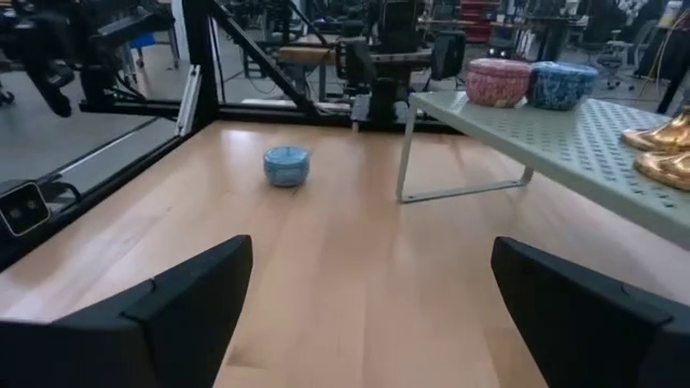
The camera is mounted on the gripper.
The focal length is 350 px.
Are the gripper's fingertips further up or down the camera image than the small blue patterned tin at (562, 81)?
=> down
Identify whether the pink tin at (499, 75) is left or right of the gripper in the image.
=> right
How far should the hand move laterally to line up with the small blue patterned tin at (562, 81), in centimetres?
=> 20.4 right
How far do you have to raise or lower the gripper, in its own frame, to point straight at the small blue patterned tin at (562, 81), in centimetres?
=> 3.9 up
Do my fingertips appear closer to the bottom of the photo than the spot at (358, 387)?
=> no
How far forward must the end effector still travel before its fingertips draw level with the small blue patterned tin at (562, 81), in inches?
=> 10.4
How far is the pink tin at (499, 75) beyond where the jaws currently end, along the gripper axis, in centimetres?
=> 26.8
